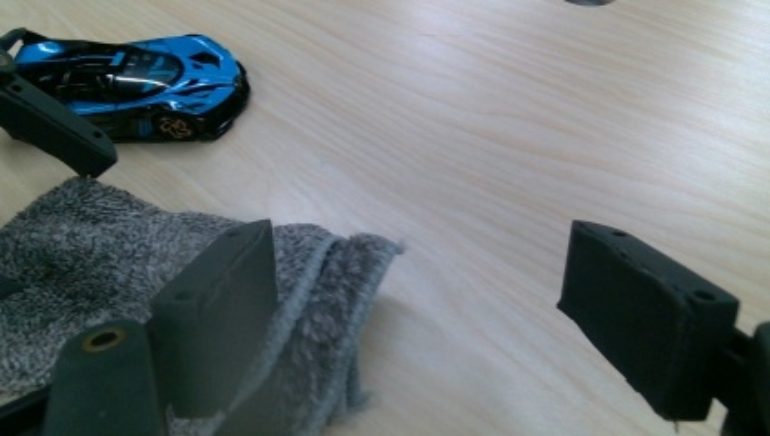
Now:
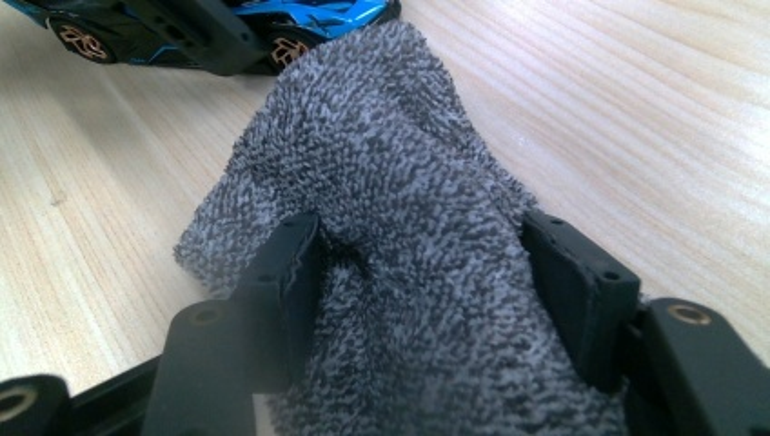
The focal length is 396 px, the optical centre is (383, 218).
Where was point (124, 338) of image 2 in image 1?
hidden
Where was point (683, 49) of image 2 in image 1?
[419, 98]
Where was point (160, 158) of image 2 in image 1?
hidden
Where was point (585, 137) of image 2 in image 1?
[356, 157]
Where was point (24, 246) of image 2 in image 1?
out of view
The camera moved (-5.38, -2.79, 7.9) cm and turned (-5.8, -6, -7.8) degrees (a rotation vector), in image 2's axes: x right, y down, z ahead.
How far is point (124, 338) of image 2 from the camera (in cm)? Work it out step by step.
Match in image 1: hidden, so can't triangulate
Estimated depth ≈ 11.5 cm
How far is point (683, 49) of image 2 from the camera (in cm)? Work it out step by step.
Match in image 1: (419, 98)
Lens distortion: small
With the camera's turn undone = (419, 98) rotated by (5.8, 6, 7.8) degrees = (483, 60)
Disparity in x = 483 - 683 = -200 px
Pixels from centre = 483 - 383 = 100 px
Depth = (focal length * move right - pixels from centre * move ahead) / disparity = (396 * (-5.38) - 100 * 7.9) / (-200) = (-2130.48 - 790) / (-200) = -2920.48 / (-200) = 14.6 cm
